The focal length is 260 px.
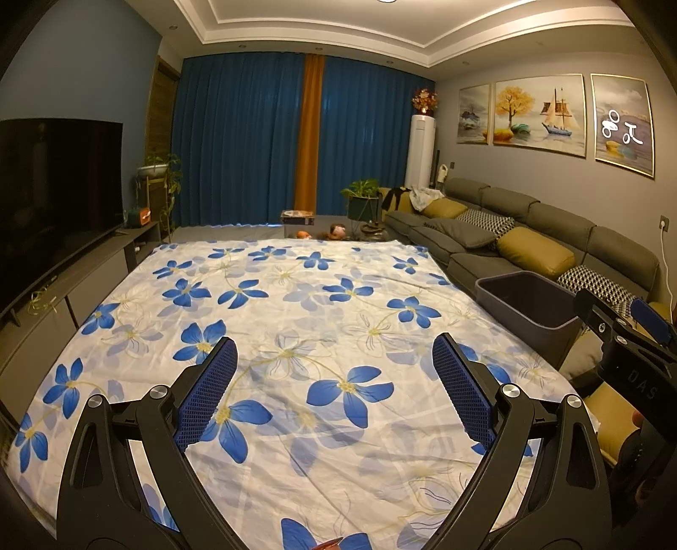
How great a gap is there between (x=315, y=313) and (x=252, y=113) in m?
3.216

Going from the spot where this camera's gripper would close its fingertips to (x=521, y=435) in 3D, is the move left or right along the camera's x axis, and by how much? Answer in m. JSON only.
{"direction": "right", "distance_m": 0.049}

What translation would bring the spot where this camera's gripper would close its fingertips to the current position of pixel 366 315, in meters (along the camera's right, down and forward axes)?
(0.051, 0.043, 0.300)

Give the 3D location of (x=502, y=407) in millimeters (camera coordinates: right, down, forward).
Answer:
(51, 42, 58)

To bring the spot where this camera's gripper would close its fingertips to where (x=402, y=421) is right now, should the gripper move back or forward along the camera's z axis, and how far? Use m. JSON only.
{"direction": "forward", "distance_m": 0.106}

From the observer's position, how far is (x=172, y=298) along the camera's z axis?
0.409 metres

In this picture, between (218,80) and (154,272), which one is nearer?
(154,272)

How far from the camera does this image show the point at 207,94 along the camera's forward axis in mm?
2442

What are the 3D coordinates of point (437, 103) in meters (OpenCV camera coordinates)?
(1.502, -2.443, 3.024)

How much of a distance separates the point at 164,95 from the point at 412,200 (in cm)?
330.3

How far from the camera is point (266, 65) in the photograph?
2.469m

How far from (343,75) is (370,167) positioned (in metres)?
1.378

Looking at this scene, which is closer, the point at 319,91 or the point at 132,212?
the point at 132,212

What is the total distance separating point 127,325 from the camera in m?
0.313

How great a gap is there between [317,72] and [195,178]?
210.3 centimetres

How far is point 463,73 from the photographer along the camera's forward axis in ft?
7.675

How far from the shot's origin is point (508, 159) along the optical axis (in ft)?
6.638

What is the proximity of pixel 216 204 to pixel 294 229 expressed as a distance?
6.094ft

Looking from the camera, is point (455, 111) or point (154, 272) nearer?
point (154, 272)

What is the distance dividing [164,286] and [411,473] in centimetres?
52.0

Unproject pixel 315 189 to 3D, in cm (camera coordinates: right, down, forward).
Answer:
(-27.4, -103.5, 323.2)

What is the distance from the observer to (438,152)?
321.9cm

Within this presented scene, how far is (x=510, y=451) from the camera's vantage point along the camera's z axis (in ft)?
0.130

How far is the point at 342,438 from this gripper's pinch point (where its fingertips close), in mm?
157

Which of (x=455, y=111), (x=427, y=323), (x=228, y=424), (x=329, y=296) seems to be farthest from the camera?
(x=455, y=111)

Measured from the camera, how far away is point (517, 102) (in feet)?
5.540

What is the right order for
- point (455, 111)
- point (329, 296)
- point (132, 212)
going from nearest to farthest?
point (329, 296) < point (132, 212) < point (455, 111)
